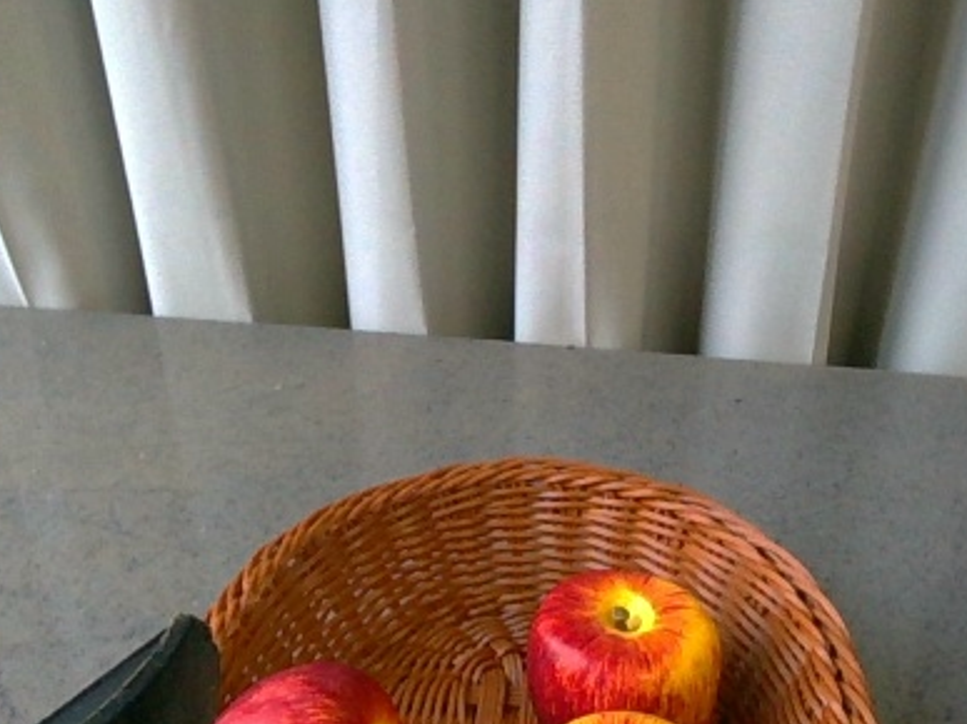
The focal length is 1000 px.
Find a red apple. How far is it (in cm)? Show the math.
Position in the image: (625, 640)
Opposite edges: (528, 648), (720, 654)
Span in pixels = sqrt((720 - 528)^2 + (654 - 648)^2) = 192 px
True span ≈ 6.6 cm
Depth = focal length * true span / span in pixels = 1000 * 6.6 / 192 = 34.4 cm
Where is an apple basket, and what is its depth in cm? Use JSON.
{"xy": [413, 580], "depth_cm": 43.5}
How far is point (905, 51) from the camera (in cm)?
59.6
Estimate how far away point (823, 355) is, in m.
0.69
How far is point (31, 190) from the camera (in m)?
0.69
